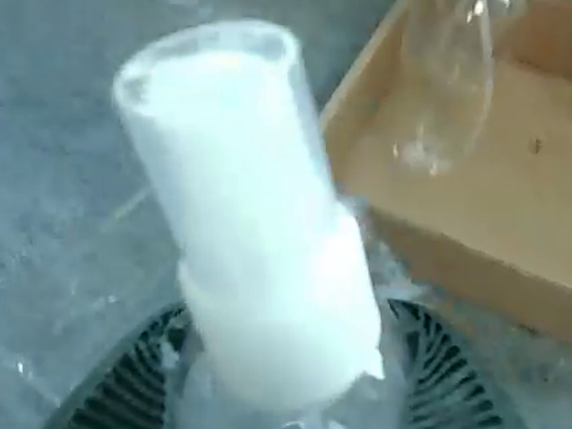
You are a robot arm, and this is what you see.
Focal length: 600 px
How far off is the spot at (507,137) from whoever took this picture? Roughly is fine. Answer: 28 cm
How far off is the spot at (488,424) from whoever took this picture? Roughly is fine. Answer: 8 cm
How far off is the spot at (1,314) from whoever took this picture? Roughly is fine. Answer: 24 cm
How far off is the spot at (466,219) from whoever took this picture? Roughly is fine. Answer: 25 cm
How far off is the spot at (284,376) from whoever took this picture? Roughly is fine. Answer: 9 cm
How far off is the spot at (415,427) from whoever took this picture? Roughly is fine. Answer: 9 cm
